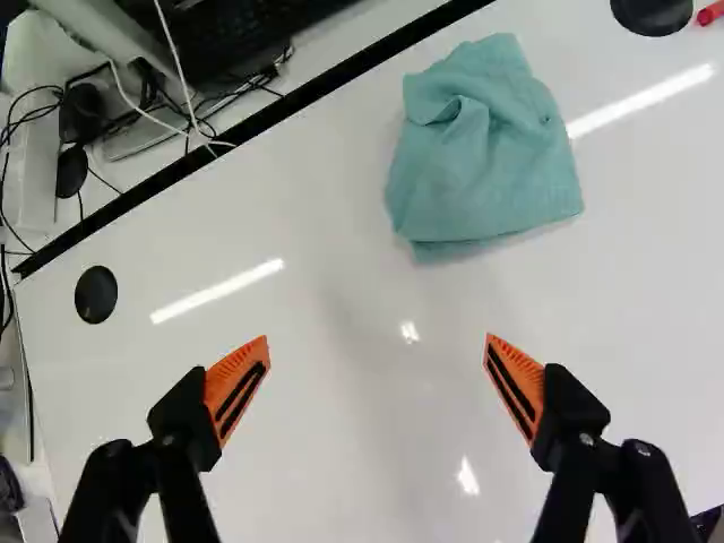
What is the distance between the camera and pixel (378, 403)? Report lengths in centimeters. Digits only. 31.0
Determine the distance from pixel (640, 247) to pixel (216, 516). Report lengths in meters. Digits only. 0.584
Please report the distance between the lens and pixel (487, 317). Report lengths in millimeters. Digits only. 295
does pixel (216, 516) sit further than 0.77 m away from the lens No
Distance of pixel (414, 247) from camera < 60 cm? Yes
